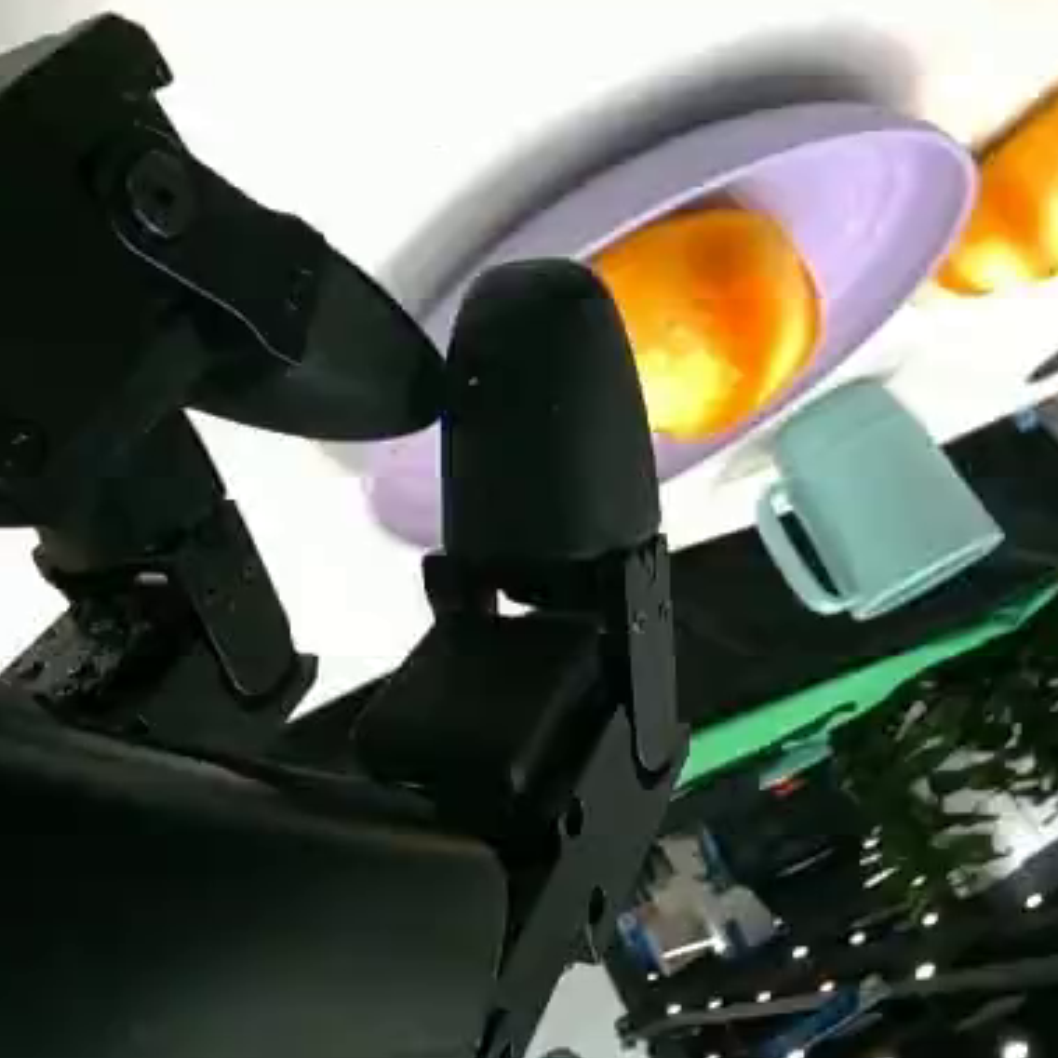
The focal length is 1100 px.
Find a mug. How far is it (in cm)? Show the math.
Pixel: (889, 512)
Edges: (776, 568), (939, 450)
Span in pixels = sqrt((939 - 776)^2 + (568 - 450)^2) = 201 px
Physical span: about 9.2 cm
Distance from the camera = focal length * physical span / span in pixels = 1100 * 9.2 / 201 = 50.3 cm
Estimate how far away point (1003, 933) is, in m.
3.689
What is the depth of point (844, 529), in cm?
49.9
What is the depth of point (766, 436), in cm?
52.3
